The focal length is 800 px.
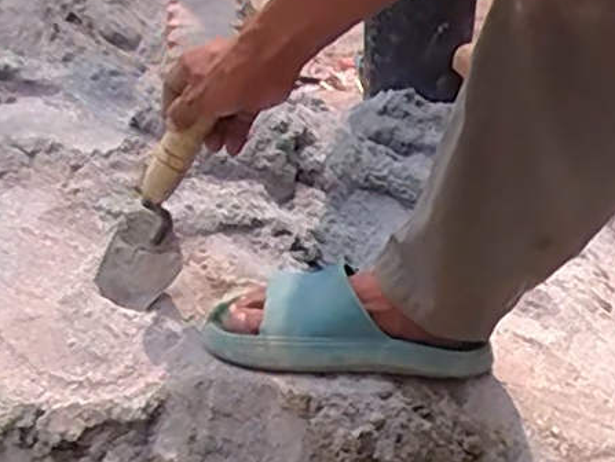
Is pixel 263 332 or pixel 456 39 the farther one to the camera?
pixel 456 39

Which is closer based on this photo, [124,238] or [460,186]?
[460,186]

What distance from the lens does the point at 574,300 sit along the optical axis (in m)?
0.947

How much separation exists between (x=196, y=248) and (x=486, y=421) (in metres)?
0.363

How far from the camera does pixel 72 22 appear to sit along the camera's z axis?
174.4cm

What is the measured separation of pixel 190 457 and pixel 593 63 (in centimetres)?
47.3

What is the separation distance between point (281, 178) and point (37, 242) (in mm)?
306

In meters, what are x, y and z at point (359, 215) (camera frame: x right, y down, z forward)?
(0.071, -0.020, 1.074)

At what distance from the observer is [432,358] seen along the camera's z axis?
78.9 cm

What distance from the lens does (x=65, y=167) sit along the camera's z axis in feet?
3.215

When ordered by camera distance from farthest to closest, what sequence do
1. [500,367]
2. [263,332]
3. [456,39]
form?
[456,39], [500,367], [263,332]

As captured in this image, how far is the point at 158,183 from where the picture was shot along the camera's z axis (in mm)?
743

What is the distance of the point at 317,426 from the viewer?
71.8 cm

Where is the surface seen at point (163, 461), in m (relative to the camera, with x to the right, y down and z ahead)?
(-0.136, 0.217, 0.736)

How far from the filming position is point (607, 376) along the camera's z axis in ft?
2.748

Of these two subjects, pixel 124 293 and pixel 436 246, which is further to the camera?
pixel 124 293

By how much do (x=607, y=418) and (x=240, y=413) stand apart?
0.375 meters

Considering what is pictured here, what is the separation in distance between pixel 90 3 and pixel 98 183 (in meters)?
0.975

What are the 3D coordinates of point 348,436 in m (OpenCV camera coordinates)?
(0.038, 0.188, 0.709)

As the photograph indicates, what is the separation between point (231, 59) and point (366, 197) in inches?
18.45

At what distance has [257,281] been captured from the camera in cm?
88.2

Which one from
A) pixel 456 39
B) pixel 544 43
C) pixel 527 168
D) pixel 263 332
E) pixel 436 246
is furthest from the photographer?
pixel 456 39

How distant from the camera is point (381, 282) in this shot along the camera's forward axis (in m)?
0.776
